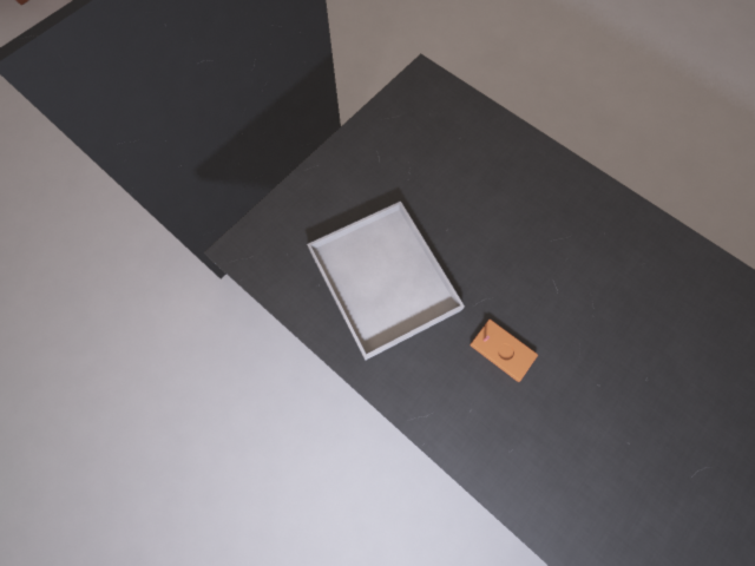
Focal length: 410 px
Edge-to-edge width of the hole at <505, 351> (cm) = 2.4
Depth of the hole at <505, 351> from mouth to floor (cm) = 0.4
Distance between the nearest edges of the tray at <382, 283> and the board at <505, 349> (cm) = 4.0
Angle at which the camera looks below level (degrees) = 71
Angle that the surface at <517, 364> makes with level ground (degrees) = 1
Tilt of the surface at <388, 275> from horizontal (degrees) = 0
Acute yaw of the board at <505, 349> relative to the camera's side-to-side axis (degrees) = 39
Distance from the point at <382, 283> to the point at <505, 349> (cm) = 20.5
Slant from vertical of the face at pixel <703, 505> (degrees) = 90
